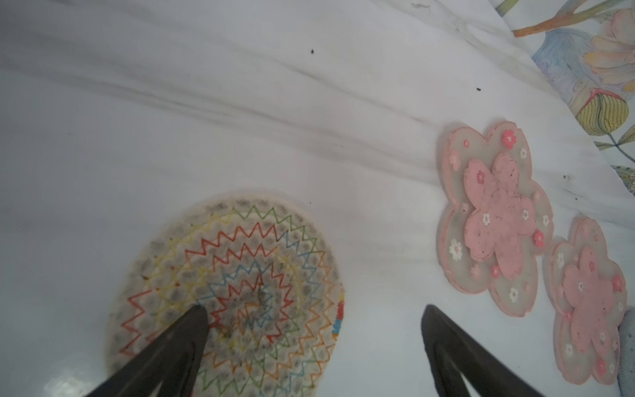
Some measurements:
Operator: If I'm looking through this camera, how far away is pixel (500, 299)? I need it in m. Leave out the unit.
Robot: 0.176
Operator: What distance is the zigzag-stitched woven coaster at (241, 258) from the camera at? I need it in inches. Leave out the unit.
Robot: 4.4
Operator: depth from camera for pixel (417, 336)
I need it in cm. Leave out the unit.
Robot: 14.5
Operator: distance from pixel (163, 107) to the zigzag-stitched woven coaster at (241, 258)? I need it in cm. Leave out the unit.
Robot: 7.7
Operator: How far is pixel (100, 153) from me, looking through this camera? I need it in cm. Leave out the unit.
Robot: 9.5
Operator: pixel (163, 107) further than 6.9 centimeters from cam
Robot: yes
